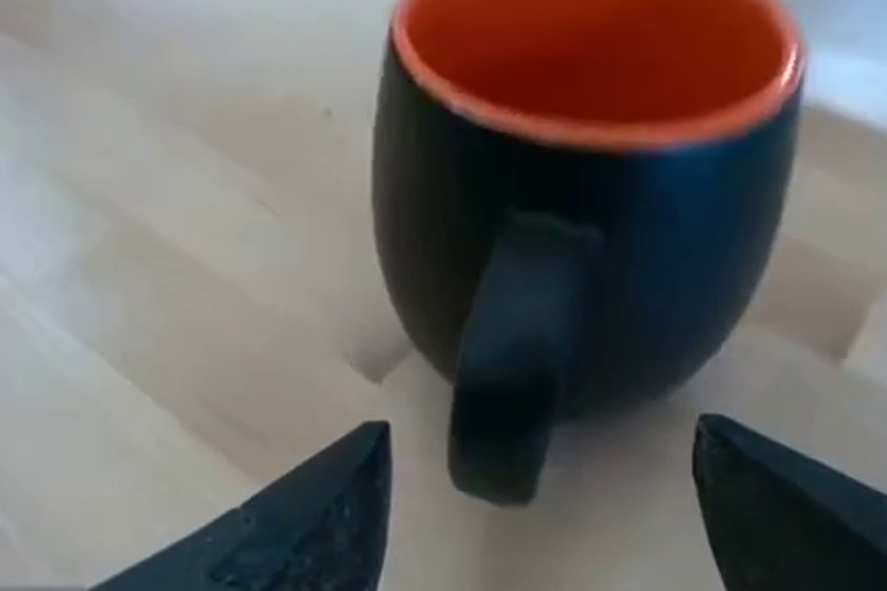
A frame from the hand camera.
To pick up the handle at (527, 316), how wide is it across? 1.9cm
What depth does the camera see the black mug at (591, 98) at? 18.8cm
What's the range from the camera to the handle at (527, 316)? 12.2cm
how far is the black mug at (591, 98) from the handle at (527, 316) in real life 9.4cm
